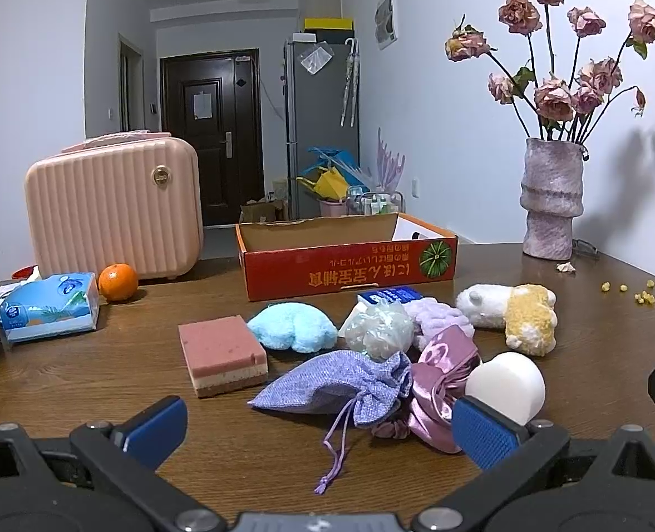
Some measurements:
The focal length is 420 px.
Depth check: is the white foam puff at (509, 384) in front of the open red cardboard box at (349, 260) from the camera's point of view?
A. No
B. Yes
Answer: B
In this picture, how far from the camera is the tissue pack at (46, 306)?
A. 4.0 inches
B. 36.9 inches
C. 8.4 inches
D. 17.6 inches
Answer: D
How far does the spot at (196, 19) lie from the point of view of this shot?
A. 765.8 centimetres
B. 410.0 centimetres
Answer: B
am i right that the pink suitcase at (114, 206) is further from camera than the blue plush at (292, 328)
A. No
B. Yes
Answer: B
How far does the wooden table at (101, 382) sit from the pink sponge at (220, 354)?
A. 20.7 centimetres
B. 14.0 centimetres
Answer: B
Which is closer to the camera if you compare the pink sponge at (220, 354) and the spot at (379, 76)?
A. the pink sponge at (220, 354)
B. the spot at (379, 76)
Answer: A
